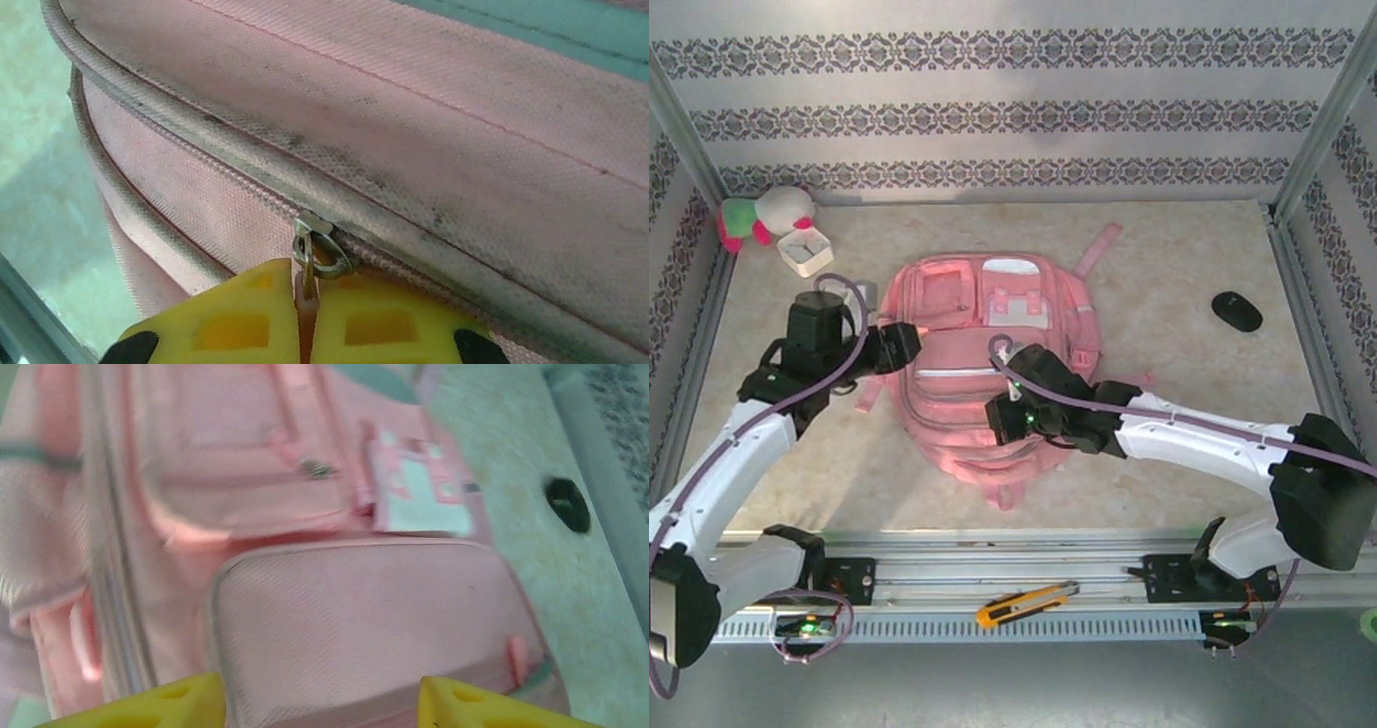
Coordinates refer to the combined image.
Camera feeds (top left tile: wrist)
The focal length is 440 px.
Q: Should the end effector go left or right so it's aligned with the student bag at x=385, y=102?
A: Right.
